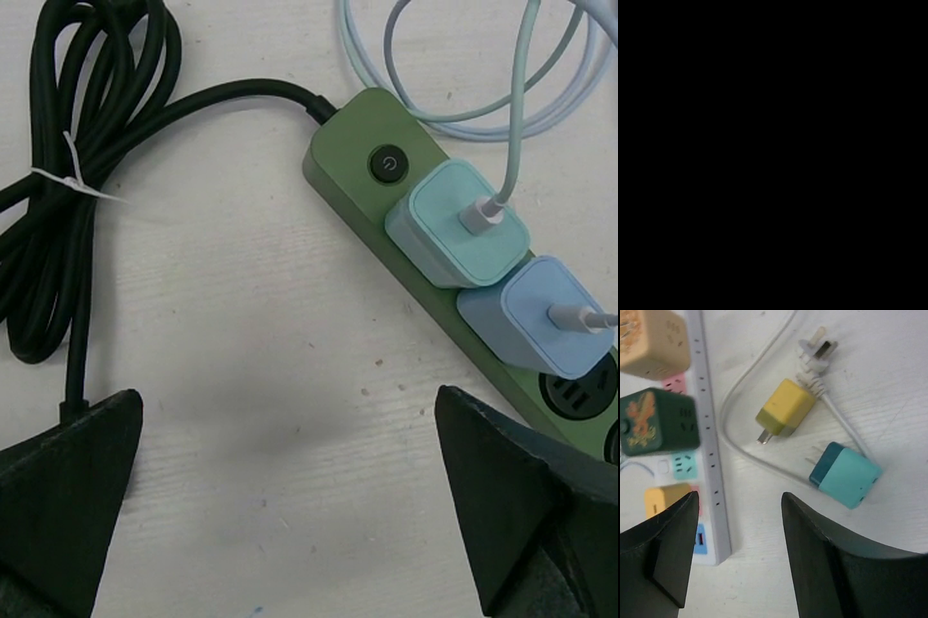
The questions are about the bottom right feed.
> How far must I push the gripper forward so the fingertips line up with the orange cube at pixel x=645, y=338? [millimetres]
roughly 136mm
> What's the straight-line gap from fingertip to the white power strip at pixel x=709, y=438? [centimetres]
roughly 13.6cm
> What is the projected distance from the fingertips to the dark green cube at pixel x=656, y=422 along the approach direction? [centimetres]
roughly 8.3cm
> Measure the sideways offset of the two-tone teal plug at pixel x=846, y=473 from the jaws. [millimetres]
85mm right
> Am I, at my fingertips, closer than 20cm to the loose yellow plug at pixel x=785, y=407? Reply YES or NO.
YES
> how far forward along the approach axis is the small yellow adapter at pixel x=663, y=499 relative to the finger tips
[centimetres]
roughly 4.9cm
